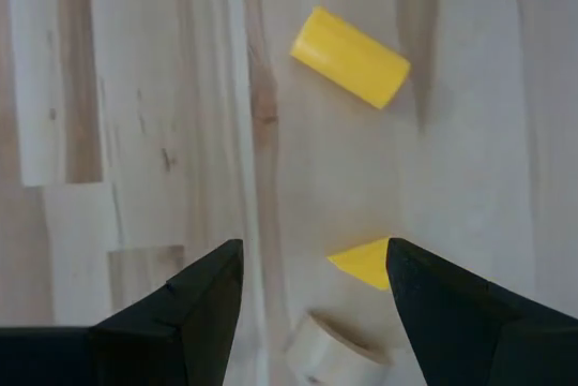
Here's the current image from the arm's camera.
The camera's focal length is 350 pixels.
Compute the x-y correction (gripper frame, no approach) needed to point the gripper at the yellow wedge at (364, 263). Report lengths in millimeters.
Shift 33 mm right and 47 mm down.

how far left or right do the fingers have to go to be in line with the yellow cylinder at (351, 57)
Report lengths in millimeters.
Close to 23 mm right.

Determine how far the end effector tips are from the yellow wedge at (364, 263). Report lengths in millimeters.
95 mm.

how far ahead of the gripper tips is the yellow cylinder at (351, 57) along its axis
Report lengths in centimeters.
Estimated 10.2 cm.

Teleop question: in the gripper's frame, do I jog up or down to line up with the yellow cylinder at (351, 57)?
Move the gripper up.

